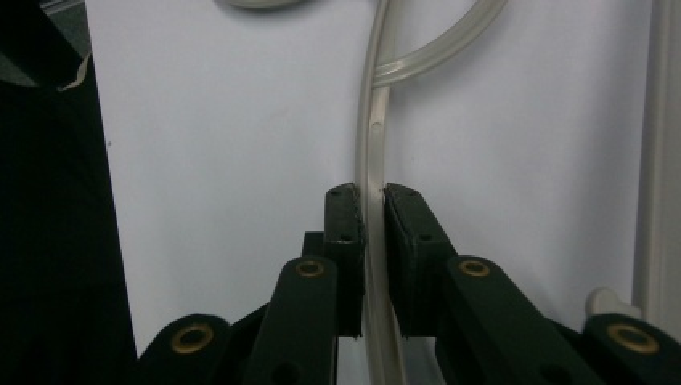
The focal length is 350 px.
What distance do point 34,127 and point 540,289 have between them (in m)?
0.31

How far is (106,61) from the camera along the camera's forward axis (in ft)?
0.48

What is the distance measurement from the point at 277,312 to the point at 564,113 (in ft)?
0.33

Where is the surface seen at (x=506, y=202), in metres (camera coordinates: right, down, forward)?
(0.046, 0.003, 0.096)

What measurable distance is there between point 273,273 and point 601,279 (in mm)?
85

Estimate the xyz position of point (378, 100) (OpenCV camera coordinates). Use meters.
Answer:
(0.012, -0.029, 0.110)

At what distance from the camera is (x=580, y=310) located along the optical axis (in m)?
0.09

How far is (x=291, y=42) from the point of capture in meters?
0.14

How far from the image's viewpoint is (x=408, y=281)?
0.244 feet

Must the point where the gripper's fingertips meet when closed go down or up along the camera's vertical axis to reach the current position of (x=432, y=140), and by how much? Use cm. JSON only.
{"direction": "up", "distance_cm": 2.2}

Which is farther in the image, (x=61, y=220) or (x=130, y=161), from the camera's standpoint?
(x=61, y=220)

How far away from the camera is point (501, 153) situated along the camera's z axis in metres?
0.10

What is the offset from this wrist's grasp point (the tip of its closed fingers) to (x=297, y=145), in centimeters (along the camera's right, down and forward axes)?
(-2.2, -2.2, 0.1)

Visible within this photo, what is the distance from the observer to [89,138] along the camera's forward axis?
9.86 inches

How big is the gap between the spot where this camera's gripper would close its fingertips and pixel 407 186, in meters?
0.02

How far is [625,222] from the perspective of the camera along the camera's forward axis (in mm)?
92

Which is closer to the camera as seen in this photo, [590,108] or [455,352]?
[455,352]

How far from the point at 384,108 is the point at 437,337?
0.07 m

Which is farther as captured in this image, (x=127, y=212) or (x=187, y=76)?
(x=187, y=76)

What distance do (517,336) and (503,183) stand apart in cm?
5.5

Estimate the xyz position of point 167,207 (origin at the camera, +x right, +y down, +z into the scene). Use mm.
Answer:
(-56, 5, 113)

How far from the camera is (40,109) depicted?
0.25 metres

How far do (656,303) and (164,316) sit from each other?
12.7 centimetres

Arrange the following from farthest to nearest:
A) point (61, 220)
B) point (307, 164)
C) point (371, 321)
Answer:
point (61, 220) → point (307, 164) → point (371, 321)

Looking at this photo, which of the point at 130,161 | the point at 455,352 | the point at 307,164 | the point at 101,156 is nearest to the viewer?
the point at 455,352

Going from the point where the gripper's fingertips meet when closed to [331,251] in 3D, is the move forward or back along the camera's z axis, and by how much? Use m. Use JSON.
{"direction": "back", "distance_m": 0.038}

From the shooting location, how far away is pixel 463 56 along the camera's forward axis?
121 mm
